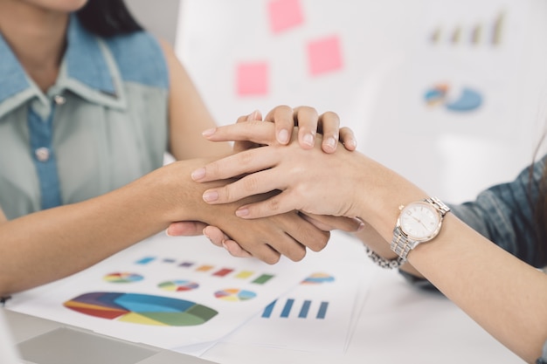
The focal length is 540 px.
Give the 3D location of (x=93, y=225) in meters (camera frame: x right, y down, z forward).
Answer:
(-0.29, 0.07, 0.86)

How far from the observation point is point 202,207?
88 cm

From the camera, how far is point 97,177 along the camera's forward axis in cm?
125

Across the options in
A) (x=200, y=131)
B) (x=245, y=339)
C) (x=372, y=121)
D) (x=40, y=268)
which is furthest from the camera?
(x=372, y=121)

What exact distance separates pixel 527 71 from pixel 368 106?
567 mm

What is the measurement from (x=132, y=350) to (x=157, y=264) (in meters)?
0.35

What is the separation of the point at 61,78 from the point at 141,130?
234 mm

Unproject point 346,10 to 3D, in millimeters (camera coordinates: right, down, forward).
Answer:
(287, -676, 2115)

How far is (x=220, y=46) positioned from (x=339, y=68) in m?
0.52

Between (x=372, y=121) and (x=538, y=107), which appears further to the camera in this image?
(x=372, y=121)

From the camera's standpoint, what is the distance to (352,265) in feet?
3.28

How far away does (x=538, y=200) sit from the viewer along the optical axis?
2.94 feet

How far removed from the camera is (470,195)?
6.24 ft

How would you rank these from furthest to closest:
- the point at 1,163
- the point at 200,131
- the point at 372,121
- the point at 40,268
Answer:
1. the point at 372,121
2. the point at 200,131
3. the point at 1,163
4. the point at 40,268

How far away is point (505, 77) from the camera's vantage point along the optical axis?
6.29ft

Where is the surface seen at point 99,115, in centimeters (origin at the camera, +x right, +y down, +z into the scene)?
(-41, -16, 127)

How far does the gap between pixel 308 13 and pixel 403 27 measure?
0.39 m

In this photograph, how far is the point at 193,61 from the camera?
7.56 feet

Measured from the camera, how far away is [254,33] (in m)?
2.25

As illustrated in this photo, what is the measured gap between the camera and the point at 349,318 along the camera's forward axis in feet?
2.57

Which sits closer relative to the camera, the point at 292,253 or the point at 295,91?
the point at 292,253

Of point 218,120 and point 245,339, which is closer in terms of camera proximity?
point 245,339

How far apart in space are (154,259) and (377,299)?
42 centimetres
